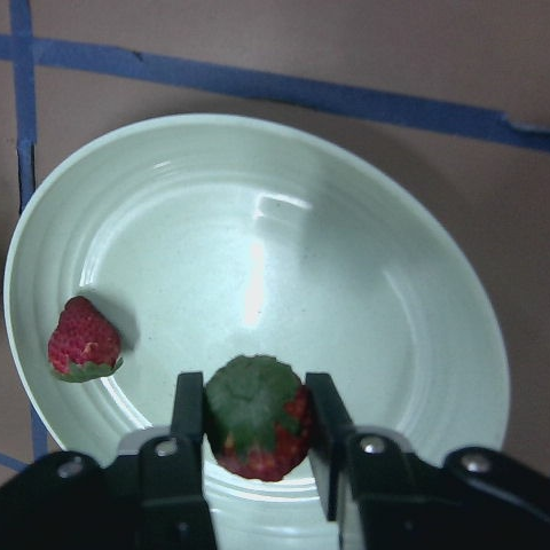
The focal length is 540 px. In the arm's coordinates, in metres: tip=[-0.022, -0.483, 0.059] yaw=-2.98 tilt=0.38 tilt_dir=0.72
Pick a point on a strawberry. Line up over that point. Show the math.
Strawberry: pixel (257, 415)
Going straight down, the gripper lands at: (256, 403)
Offset right in the picture ≈ 0.008 m
Offset up in the picture ≈ 0.016 m (measured in the arm's xy plane; from this camera angle, the point appears below the landing spot)
Picture right, in the arm's axes = (cos(yaw), sin(yaw)) = (cos(-2.98), sin(-2.98)) = (-0.987, -0.161)
Picture up, in the arm's axes = (-sin(yaw), cos(yaw)) = (0.161, -0.987)
Move = offset right * picture right + offset up * picture up = 0.008 * (-0.987, -0.161) + 0.016 * (0.161, -0.987) = (-0.005, -0.017) m
Target = tip + move = (-0.022, -0.483) + (-0.005, -0.017) = (-0.027, -0.500) m
Length of the move = sqrt((-0.005)^2 + (-0.017)^2) = 0.018 m
Already lined up (within 0.02 m)? 0.018 < 0.02, so yes
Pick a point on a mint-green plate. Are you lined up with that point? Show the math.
Mint-green plate: pixel (380, 287)
Going straight down, the gripper lands at: (256, 403)
Offset right in the picture ≈ 0.030 m
Offset up in the picture ≈ 0.018 m
Picture right, in the arm's axes = (cos(yaw), sin(yaw)) = (cos(-2.98), sin(-2.98)) = (-0.987, -0.161)
Picture up, in the arm's axes = (-sin(yaw), cos(yaw)) = (0.161, -0.987)
Move = offset right * picture right + offset up * picture up = 0.030 * (-0.987, -0.161) + 0.018 * (0.161, -0.987) = (-0.027, -0.023) m
Target = tip + move = (-0.022, -0.483) + (-0.027, -0.023) = (-0.049, -0.506) m
Length of the move = sqrt((-0.027)^2 + (-0.023)^2) = 0.035 m
Lined up (within 0.02 m)? 0.035 >= 0.02, so no
